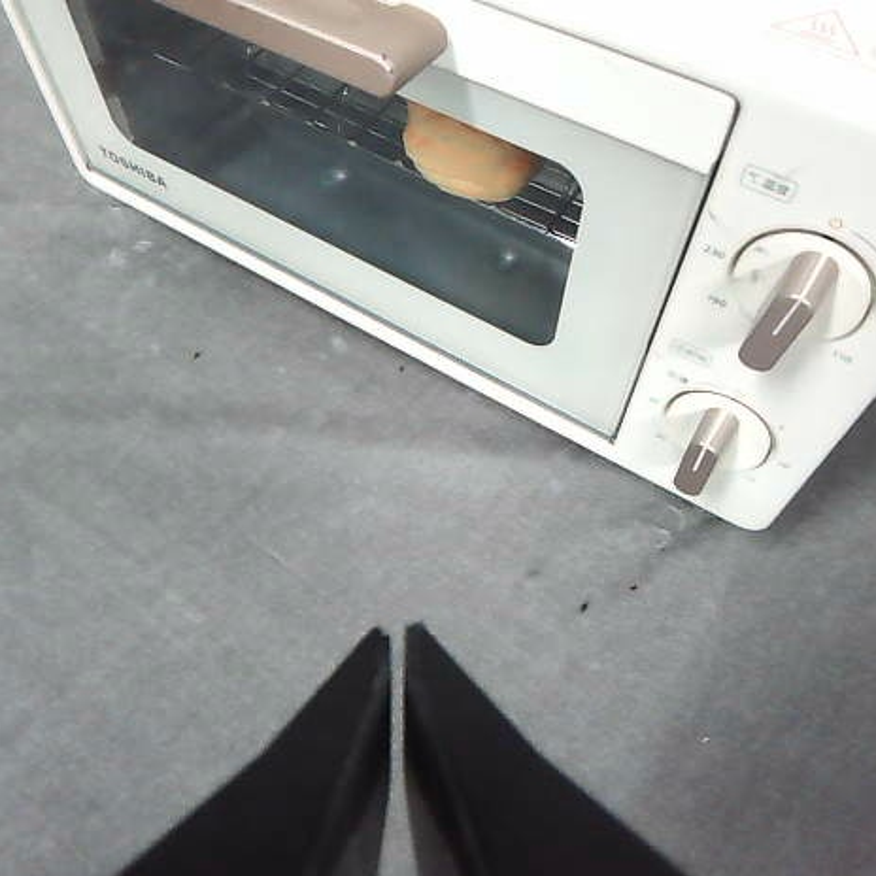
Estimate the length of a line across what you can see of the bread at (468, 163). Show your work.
Physical span ≈ 5.0 cm
Edge pixels: (403, 134), (524, 188)
Span in the image = √((524 − 403)² + (188 − 134)²) = 133 px
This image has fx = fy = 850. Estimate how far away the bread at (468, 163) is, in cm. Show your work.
Distance = focal length × physical span / span in the image = 850 × 5.0 / 133 = 32.0 cm
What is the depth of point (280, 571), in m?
0.356
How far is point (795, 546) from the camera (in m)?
0.355
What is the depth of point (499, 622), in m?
0.342
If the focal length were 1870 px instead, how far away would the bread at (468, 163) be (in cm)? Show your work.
Distance = focal length × physical span / span in the image = 1870 × 5.0 / 133 = 70.3 cm
